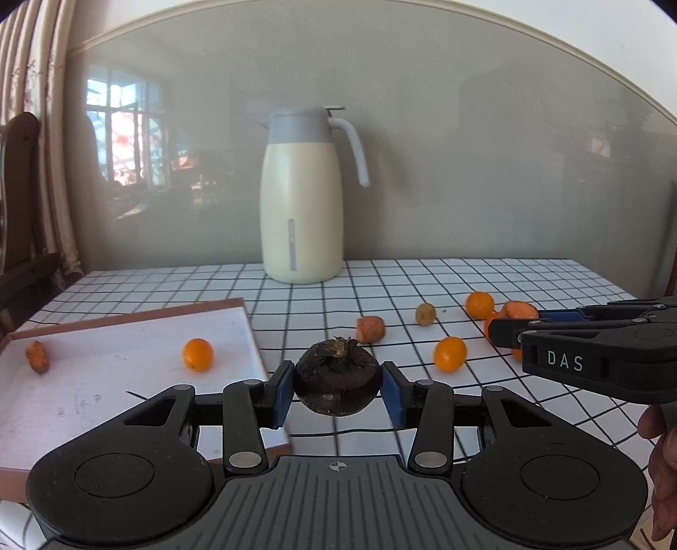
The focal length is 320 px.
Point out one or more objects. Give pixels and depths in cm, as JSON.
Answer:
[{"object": "dark round mangosteen", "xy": [337, 378], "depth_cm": 13.3}, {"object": "cream jug", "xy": [301, 199], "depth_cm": 43.7}, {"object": "small brownish fruit", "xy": [425, 314], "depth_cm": 36.5}, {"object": "brown-rimmed white tray", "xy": [127, 319], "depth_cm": 29.3}]

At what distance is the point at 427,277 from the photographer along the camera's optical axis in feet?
1.695

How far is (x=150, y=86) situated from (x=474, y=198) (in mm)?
706

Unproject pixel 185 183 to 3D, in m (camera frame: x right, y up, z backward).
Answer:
(-0.297, 0.212, -0.542)

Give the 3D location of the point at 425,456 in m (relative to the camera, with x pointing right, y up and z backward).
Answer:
(0.020, -0.037, -0.063)

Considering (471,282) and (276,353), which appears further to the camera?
(471,282)

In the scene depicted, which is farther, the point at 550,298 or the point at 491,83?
the point at 491,83

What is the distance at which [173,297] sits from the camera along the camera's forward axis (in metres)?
0.444

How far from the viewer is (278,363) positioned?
31.0 cm

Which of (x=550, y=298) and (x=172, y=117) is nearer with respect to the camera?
(x=550, y=298)

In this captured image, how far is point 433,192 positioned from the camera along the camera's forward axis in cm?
58.4

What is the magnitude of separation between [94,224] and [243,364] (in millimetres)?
564

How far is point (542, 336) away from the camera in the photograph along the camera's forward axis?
0.371 feet

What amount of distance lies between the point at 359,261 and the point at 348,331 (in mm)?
245

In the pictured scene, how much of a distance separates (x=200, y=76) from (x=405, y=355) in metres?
0.599

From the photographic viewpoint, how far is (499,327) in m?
0.178

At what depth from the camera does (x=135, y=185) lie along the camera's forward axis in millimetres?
529

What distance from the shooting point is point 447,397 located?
0.090 meters
